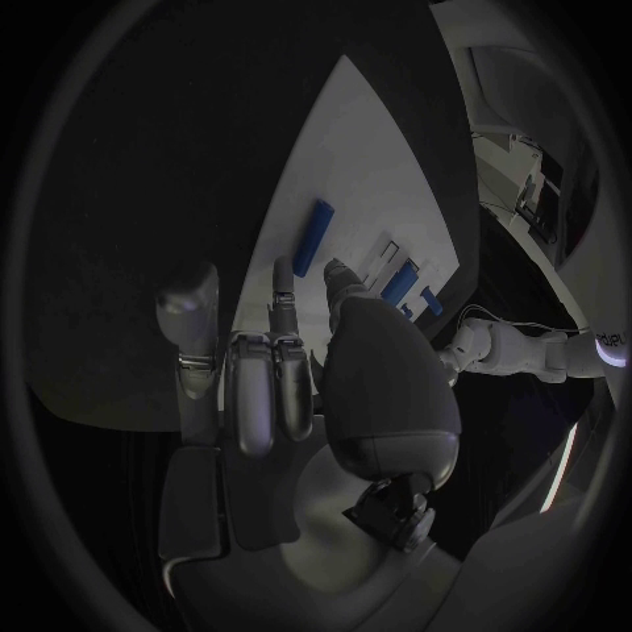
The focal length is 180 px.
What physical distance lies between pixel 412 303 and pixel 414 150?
0.726ft

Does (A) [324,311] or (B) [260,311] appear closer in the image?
(B) [260,311]

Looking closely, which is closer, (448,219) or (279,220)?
(279,220)

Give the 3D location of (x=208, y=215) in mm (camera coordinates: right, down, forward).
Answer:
(-70, -54, 101)

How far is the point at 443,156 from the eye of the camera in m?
0.13

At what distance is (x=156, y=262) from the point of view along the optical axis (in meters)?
0.10

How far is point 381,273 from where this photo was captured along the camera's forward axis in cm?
19.0

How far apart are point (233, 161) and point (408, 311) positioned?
11.27 inches

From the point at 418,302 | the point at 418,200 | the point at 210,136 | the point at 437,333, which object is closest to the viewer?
the point at 210,136

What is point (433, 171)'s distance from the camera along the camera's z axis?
0.14 metres

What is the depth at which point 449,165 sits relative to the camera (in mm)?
138

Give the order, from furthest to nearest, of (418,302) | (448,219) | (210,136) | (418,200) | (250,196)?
1. (418,302)
2. (448,219)
3. (418,200)
4. (250,196)
5. (210,136)

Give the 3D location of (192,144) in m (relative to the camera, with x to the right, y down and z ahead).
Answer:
(-0.068, -0.079, 0.070)

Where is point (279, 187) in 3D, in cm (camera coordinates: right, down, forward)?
(-2.1, -6.9, 10.6)

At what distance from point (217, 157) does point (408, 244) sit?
209 millimetres

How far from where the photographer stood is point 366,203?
140mm

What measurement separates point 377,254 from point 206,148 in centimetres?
17.1

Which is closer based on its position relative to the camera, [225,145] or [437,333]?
[225,145]

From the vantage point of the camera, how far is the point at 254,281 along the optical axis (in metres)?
0.15

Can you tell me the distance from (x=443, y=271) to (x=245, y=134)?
35.4cm

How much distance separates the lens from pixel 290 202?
0.12 meters

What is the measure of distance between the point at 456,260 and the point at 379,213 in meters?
0.26

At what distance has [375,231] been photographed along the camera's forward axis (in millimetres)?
164
